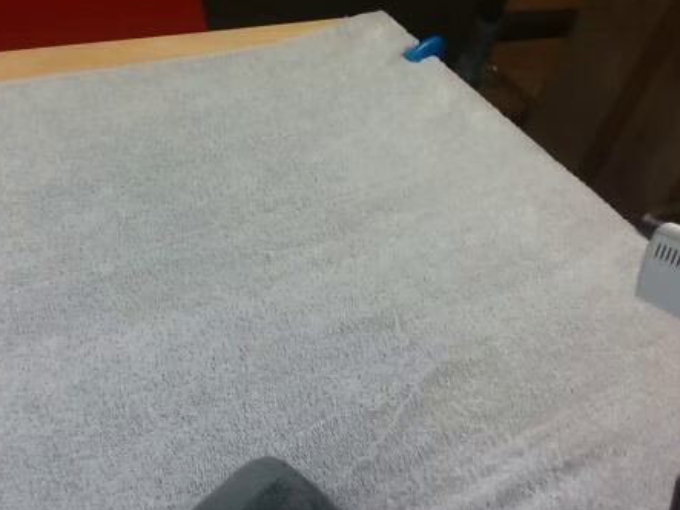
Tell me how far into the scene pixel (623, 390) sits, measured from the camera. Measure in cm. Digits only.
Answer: 55.5
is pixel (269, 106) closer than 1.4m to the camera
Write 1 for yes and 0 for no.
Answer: 1
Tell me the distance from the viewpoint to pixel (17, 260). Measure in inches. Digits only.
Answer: 19.4
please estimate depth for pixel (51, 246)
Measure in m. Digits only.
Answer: 0.506
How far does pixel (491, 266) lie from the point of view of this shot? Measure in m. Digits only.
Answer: 0.602
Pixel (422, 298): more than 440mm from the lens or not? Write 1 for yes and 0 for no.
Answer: 1
